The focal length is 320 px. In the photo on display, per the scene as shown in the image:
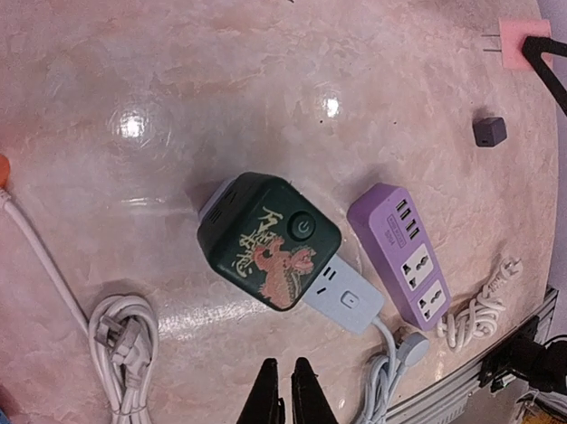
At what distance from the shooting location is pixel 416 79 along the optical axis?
0.279 meters

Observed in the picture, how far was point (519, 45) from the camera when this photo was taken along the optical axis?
0.168m

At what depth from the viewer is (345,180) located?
0.868 feet

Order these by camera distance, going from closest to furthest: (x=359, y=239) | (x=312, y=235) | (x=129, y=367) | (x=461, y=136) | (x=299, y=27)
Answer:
(x=312, y=235) → (x=129, y=367) → (x=299, y=27) → (x=359, y=239) → (x=461, y=136)

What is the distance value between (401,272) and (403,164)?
10.0 centimetres

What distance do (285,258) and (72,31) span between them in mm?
215

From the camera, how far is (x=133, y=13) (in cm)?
18.3

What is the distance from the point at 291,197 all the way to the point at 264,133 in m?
0.095

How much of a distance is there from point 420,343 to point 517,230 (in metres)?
0.261

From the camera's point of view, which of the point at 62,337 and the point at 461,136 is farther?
the point at 461,136

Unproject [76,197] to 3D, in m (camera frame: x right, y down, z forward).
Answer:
(-0.144, -0.010, 0.190)

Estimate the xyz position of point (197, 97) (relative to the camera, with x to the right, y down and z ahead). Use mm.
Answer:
(-61, -81, 212)

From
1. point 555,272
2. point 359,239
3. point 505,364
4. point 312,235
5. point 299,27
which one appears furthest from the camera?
point 555,272

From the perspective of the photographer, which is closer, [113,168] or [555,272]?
[113,168]

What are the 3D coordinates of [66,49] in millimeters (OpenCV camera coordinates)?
(-153, -115, 169)

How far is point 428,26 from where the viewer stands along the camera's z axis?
0.912ft

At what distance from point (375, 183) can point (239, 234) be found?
16.7cm

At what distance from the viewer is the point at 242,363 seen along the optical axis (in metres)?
0.256

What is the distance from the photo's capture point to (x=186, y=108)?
0.210m

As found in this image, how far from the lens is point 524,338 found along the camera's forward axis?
434 mm

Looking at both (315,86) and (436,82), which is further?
(436,82)

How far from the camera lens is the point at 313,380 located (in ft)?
0.255

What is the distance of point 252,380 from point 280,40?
29.1 centimetres
